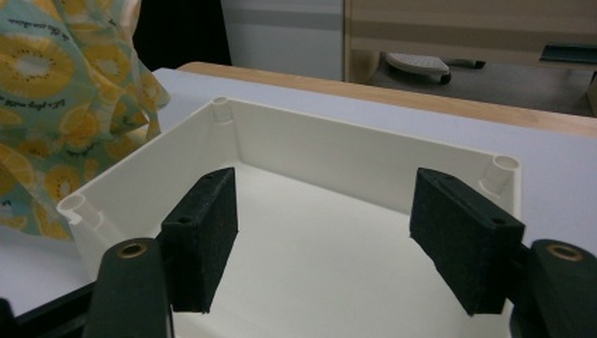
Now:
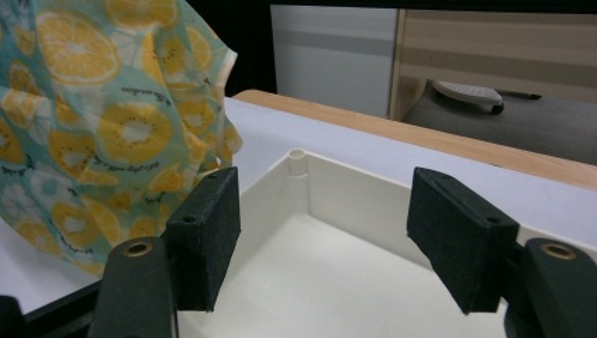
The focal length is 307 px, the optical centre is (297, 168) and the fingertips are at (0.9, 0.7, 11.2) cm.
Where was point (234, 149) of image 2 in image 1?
[158, 100]
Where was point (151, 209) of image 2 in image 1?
[74, 160]
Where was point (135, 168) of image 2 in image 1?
[38, 104]
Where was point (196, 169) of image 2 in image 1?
[110, 111]
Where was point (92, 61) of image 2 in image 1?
out of view
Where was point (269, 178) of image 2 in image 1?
[192, 124]
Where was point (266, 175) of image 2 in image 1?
[187, 121]
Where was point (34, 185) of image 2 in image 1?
out of view
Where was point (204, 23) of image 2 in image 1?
out of view
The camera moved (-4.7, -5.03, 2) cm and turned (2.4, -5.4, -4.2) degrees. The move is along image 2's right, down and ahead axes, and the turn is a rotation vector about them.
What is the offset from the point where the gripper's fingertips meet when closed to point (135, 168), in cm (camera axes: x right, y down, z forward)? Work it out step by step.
In image 1: (38, 104)
Lens distortion: small
Corrected for the turn = (38, 104) rotated by (-2.4, 5.4, 4.2) degrees = (90, 105)
Disparity in y = 105 - 168 = -63 px
Pixels from centre = 105 - 168 = -63 px
Depth = (focal length * move down - pixels from centre * move ahead) / disparity = (307 * (-5.03) - (-63) * 2) / (-63) = (-1544.21 - (-126)) / (-63) = -1418.21 / (-63) = 22.5 cm
Right of the camera = (x - centre x) * depth / focal length = (135 - 297) * 22.5 / 307 = -11.9 cm
Down from the camera = (y - centre y) * depth / focal length = (168 - 168) * 22.5 / 307 = 0.0 cm
Offset = (right, down, depth) - fingertips = (-11.9, 0.0, 22.5) - (0.9, 0.7, 11.2) = (-12.8, -0.7, 11.3) cm
Between the fingers? no
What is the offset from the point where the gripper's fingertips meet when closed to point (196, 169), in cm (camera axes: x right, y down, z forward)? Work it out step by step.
In image 1: (110, 111)
Lens distortion: small
Corrected for the turn = (110, 111) rotated by (-2.4, 5.4, 4.2) degrees = (153, 115)
Disparity in y = 115 - 169 = -54 px
Pixels from centre = 115 - 168 = -53 px
Depth = (focal length * move down - pixels from centre * move ahead) / disparity = (307 * (-5.03) - (-53) * 2) / (-54) = (-1544.21 - (-106)) / (-54) = -1438.21 / (-54) = 26.6 cm
Right of the camera = (x - centre x) * depth / focal length = (196 - 297) * 26.6 / 307 = -8.8 cm
Down from the camera = (y - centre y) * depth / focal length = (169 - 168) * 26.6 / 307 = 0.1 cm
Offset = (right, down, depth) - fingertips = (-8.8, 0.1, 26.6) - (0.9, 0.7, 11.2) = (-9.7, -0.6, 15.4) cm
Between the fingers? no
